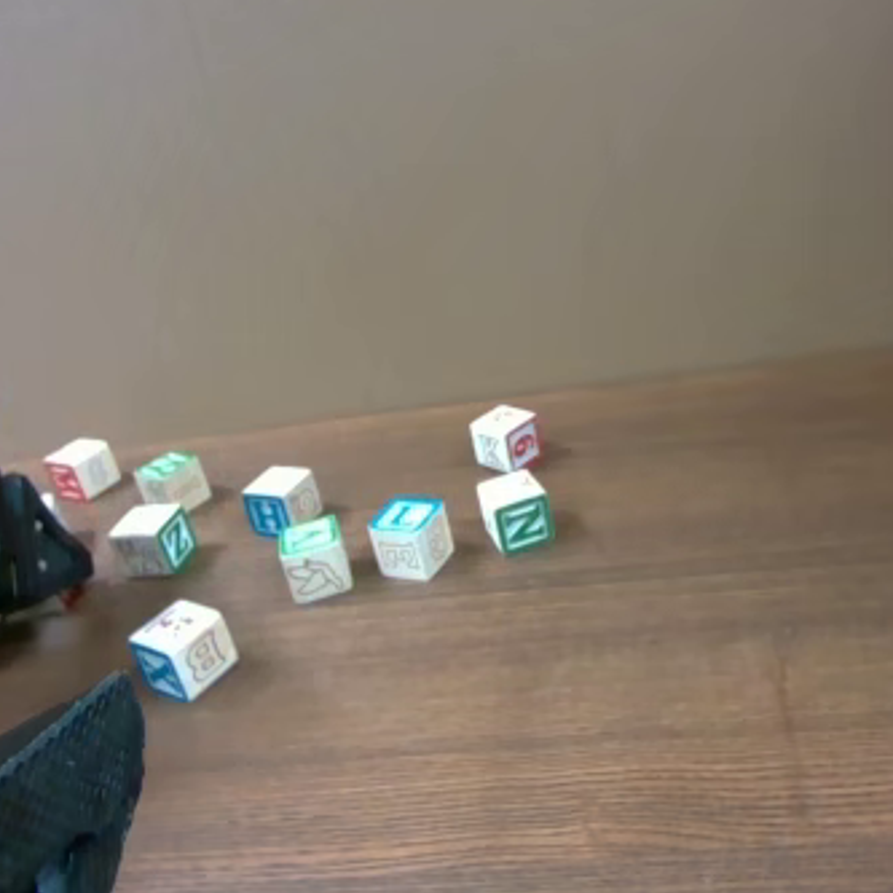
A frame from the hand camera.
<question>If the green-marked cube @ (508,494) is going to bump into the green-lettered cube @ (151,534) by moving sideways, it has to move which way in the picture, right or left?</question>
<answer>left</answer>
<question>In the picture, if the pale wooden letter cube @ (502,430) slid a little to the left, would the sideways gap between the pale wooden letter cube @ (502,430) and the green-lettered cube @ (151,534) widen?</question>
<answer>no</answer>
